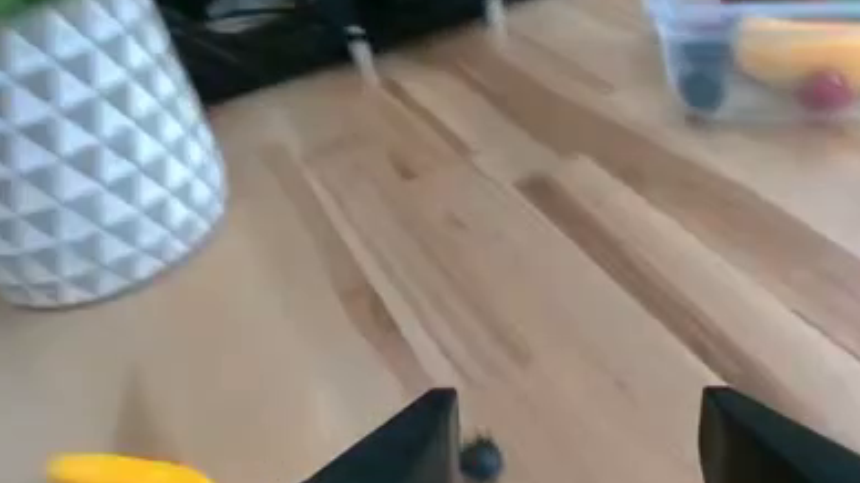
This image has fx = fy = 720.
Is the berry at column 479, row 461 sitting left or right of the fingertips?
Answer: Left.
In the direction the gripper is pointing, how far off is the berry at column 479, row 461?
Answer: 4.0 in.
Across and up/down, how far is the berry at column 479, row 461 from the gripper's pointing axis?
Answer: 0.9 in to the left, 3.0 in down.
